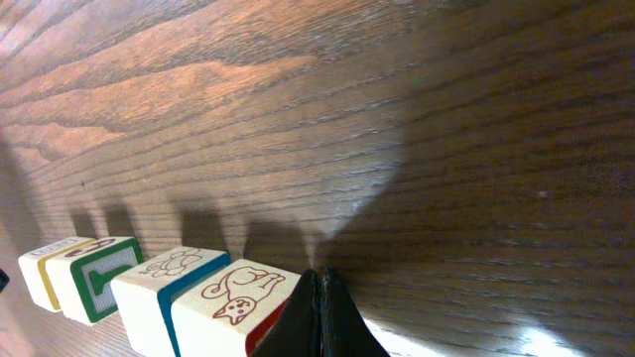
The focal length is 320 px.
Question: Does point [302, 81] appear deeper in the image than point [259, 260]?
Answer: no

Question: camera to point [431, 222] distance pls
Report lengths in inches.
Answer: 2.9 inches

Question: Is point [373, 38] or is point [147, 62] the farther one from the camera?
Answer: point [147, 62]

Question: What depth would a depth sensor at the camera report for point [305, 130] in inches?
Answer: 3.4 inches

